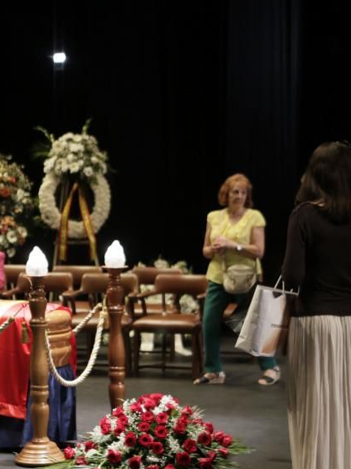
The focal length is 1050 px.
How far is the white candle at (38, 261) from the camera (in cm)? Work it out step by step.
Endpoints: (36, 246), (36, 277)
Real span ≈ 14.5 cm
Span in pixels = 277 − 246 = 31 px
Distance from the camera = focal length × real span / span in pixels = 1050 × 14.5 / 31 = 491.1 cm
